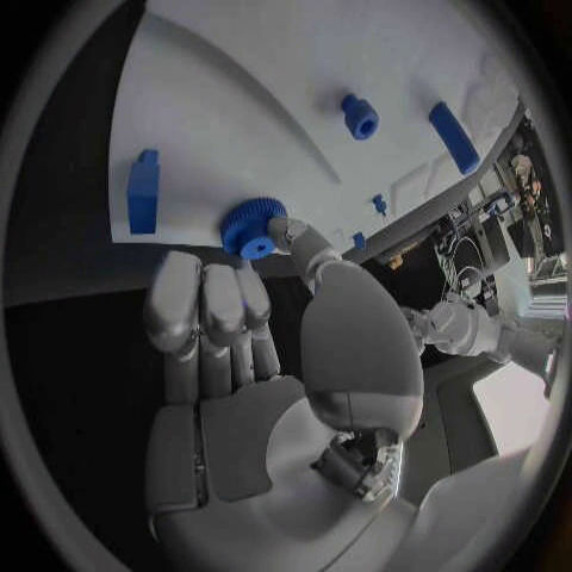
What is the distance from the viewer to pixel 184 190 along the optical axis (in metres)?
0.082

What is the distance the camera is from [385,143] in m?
0.091

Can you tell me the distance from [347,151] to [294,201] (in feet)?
0.182

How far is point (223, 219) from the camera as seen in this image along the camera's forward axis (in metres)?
0.121

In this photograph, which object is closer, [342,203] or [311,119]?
[311,119]

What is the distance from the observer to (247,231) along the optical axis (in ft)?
0.383

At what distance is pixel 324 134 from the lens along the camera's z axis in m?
0.080

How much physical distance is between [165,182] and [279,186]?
0.078 meters

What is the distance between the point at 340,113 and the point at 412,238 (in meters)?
1.487

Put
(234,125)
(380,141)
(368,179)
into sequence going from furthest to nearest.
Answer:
(368,179), (380,141), (234,125)

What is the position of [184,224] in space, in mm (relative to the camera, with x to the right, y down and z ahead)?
(-73, -37, 106)

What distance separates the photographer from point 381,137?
3.37 inches

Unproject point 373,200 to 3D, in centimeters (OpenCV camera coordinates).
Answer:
(11.3, -8.3, 16.7)

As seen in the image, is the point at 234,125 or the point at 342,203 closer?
the point at 234,125

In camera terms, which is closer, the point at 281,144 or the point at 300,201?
the point at 281,144

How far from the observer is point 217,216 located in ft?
0.376

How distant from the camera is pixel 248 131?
0.225ft

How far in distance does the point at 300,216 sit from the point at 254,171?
0.075 meters

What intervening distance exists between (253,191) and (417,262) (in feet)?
9.894

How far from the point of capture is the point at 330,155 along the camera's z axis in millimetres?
97

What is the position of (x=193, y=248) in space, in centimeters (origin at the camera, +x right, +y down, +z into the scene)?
(-8.4, -2.9, 14.0)

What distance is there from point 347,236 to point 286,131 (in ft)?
0.717

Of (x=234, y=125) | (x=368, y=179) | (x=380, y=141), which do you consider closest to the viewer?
(x=234, y=125)
